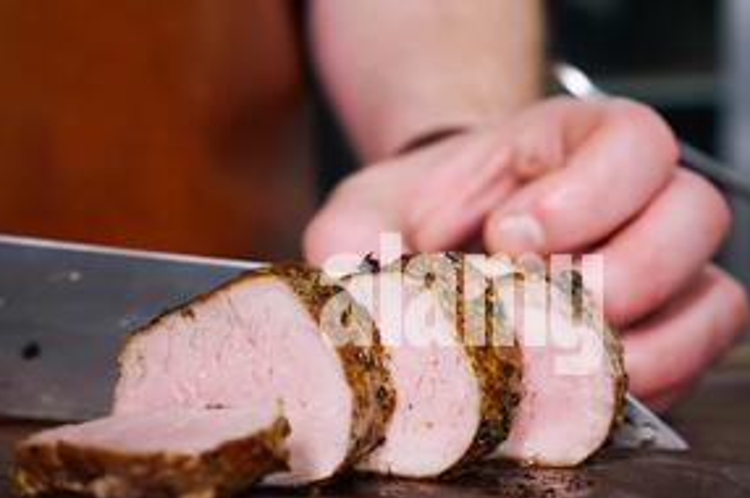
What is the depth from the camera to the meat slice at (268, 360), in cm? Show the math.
Edge pixels: (113, 390), (393, 390)
Real span parallel to the image plane ≈ 5.9 cm
Span in the image = 393 - 113 = 280 px
Focal length ≈ 1780 px
Distance = focal length · real span / span in the image = 1780 · 5.9 / 280 = 37.5 cm
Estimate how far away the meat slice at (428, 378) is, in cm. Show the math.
Edge pixels: (432, 252), (432, 478)
Real span parallel to the image plane ≈ 4.8 cm
Span in the image = 478 - 252 = 226 px
Distance = focal length · real span / span in the image = 1780 · 4.8 / 226 = 37.8 cm
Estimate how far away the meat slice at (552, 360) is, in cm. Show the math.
Edge pixels: (565, 255), (553, 467)
Real span parallel to the image plane ≈ 4.6 cm
Span in the image = √((565 - 553)² + (467 - 255)²) = 212 px
Distance = focal length · real span / span in the image = 1780 · 4.6 / 212 = 38.6 cm
